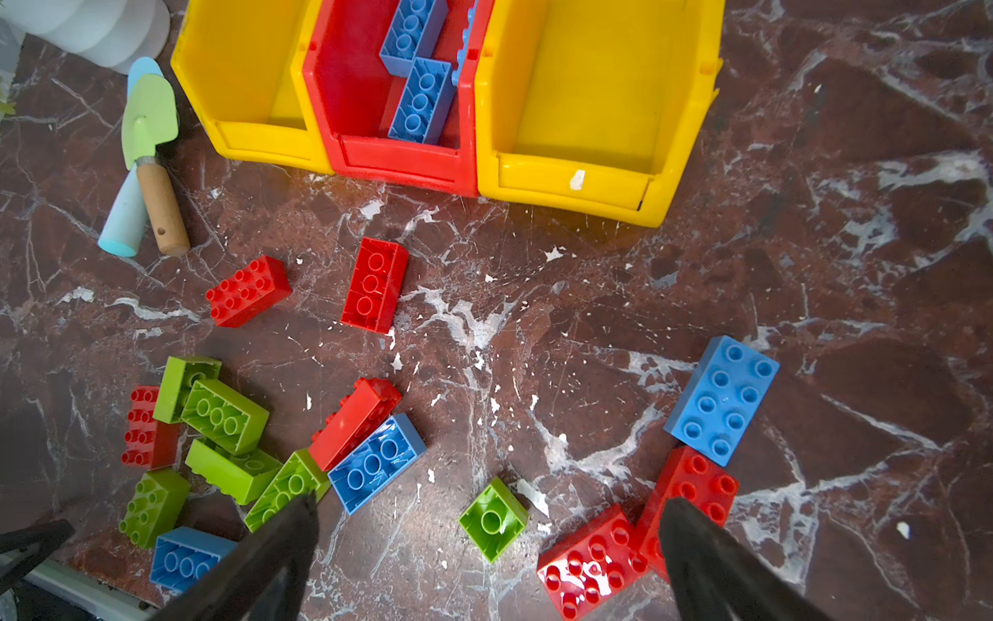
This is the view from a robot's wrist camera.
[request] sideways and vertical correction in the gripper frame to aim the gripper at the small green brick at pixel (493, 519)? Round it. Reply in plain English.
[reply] The sideways and vertical offset from the gripper's axis to the small green brick at pixel (493, 519) is 1 cm right and 13 cm down.
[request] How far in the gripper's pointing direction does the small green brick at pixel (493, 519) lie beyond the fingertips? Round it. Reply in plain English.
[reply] The small green brick at pixel (493, 519) lies ahead of the gripper tips, along the gripper axis, by 8 cm.
